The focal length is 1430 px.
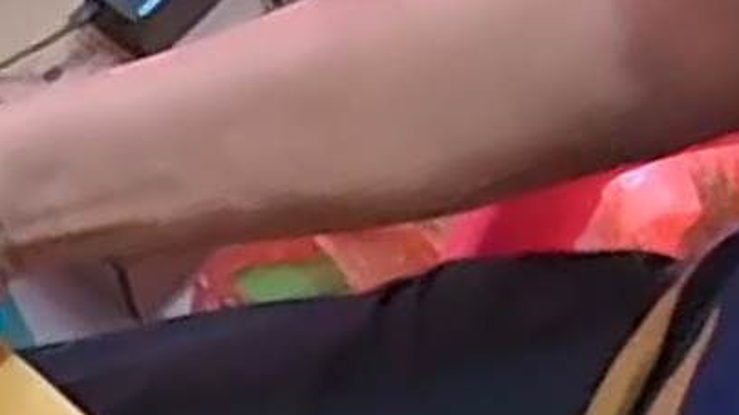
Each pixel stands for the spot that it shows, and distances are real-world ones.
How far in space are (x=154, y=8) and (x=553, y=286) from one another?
1.087ft

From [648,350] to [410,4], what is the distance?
15.8 cm

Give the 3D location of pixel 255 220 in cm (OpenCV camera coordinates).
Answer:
(-3.7, 0.4, 45.7)

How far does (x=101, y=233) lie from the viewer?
0.442 meters

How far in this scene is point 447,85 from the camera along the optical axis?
44.0cm

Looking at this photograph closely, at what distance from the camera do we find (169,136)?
1.423 ft

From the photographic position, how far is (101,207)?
17.15 inches

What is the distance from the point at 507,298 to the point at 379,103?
17.3cm

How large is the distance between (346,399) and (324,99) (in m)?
0.165

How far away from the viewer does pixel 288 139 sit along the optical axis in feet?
1.442

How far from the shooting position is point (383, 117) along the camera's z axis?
441mm

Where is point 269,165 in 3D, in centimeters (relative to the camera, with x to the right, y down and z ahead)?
(-3.1, -1.3, 44.1)

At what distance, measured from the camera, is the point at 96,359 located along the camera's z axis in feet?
1.887

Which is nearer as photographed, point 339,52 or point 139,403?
point 339,52

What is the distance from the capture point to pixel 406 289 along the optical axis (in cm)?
60.5

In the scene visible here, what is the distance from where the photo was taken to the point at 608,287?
0.584m

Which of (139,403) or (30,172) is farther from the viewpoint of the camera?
(139,403)

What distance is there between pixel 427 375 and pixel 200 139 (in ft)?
0.574

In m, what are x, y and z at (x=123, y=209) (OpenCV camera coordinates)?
(-0.076, 0.001, 0.438)

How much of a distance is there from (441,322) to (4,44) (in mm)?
364
